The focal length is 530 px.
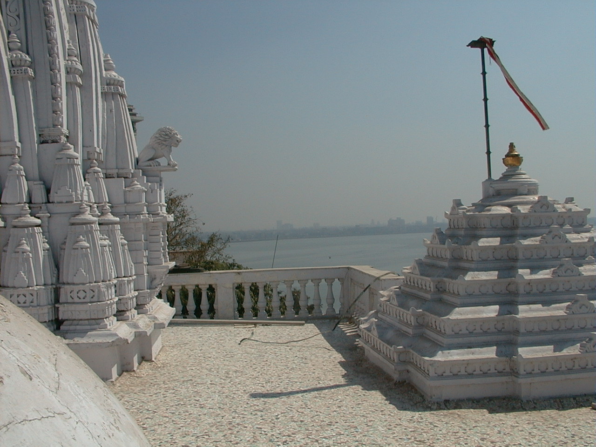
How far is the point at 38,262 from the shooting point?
6.86 m

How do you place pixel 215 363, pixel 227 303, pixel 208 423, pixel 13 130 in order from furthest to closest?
pixel 227 303
pixel 215 363
pixel 13 130
pixel 208 423

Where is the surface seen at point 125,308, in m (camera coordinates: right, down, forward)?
(-2.58, 1.27, 7.88)

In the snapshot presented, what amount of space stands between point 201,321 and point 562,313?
7.57 metres

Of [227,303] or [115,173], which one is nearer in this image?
[115,173]

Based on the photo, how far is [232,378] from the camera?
24.7 ft

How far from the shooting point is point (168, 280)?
39.3 feet

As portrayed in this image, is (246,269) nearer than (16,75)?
No

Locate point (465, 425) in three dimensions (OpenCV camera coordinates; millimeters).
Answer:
(1779, 2146, 5609)

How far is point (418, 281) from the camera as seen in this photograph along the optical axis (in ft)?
24.7

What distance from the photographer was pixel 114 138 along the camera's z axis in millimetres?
8812

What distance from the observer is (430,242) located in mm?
7734

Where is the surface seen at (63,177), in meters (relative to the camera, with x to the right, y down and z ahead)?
(-3.18, -0.63, 7.13)

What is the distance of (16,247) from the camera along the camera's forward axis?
267 inches

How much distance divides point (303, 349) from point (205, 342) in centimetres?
193

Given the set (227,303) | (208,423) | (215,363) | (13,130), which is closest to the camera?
(208,423)

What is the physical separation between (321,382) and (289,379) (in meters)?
0.48

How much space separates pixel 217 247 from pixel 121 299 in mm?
15069

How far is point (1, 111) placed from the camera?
22.6ft

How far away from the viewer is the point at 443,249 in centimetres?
734

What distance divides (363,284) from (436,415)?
5.24 metres

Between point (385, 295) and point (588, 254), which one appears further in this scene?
point (385, 295)

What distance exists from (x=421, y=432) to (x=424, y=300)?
86.5 inches
